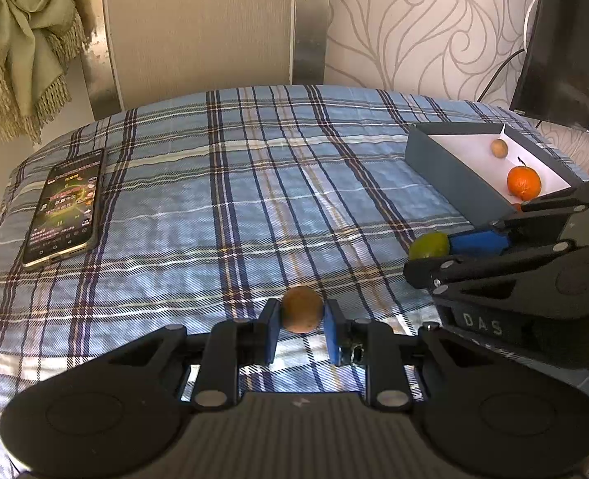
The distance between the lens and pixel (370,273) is one hundred ninety-one millimetres.
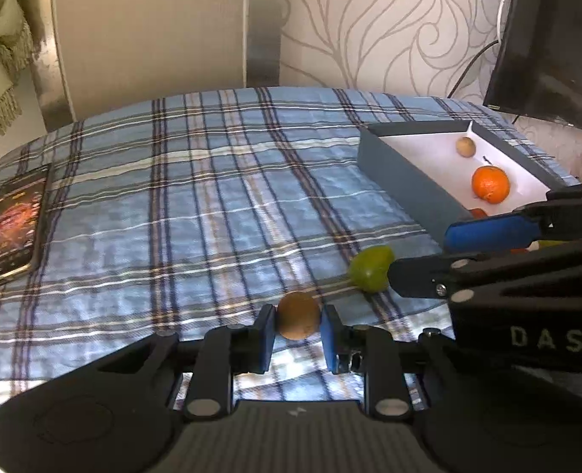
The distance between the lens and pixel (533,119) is seven hundred thirteen millimetres.
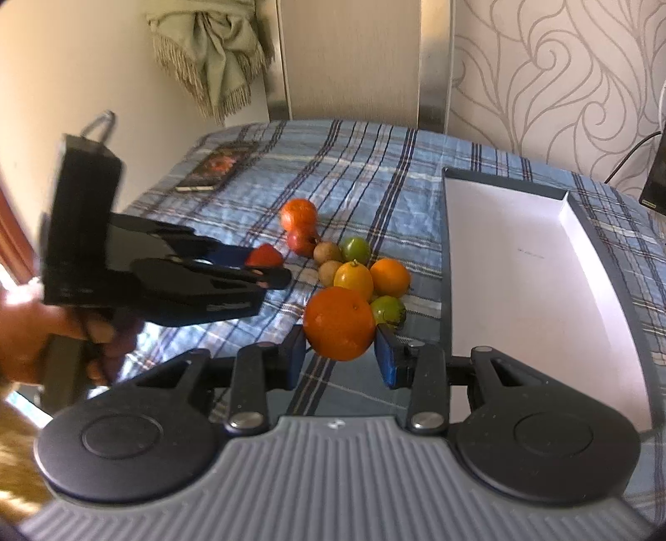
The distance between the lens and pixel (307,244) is two hundred seventy-nine millimetres.
